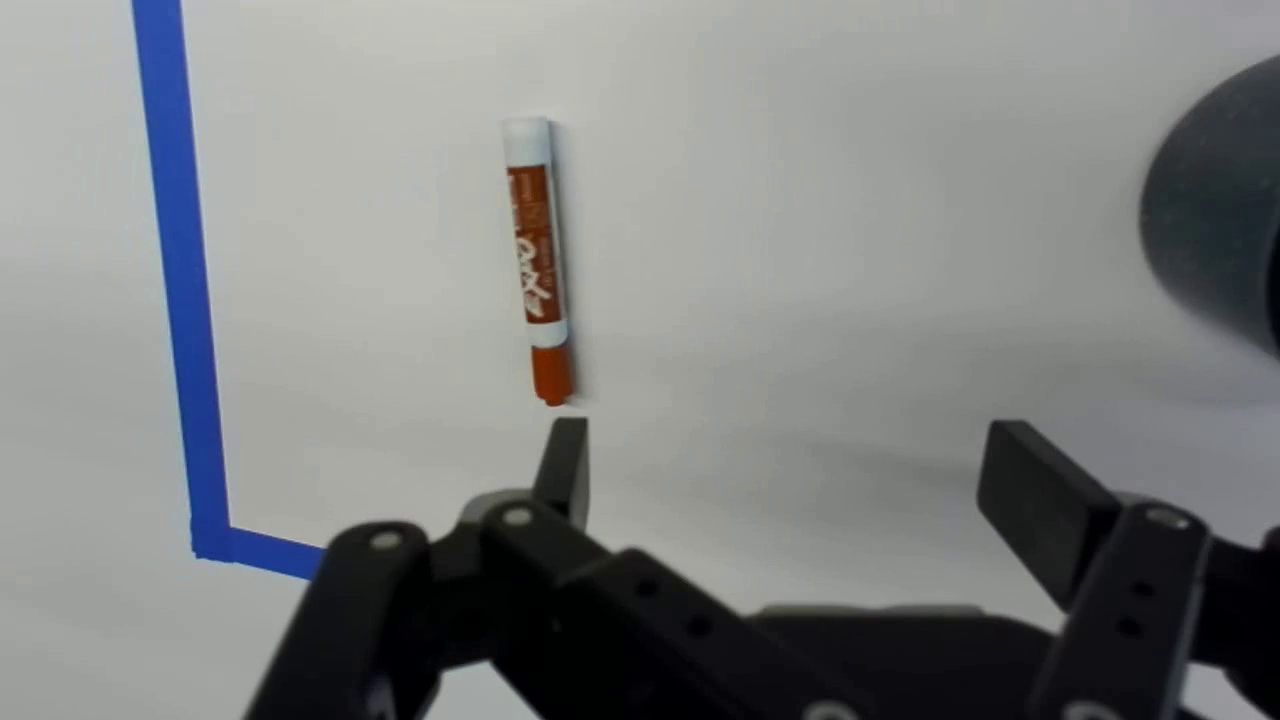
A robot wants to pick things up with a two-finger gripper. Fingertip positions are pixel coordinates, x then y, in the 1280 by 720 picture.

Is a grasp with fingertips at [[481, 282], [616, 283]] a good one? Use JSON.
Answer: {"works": true}

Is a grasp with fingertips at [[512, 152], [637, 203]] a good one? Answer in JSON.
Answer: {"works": false, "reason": "slips"}

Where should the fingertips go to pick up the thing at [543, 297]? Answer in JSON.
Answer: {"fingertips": [[505, 267], [587, 263]]}

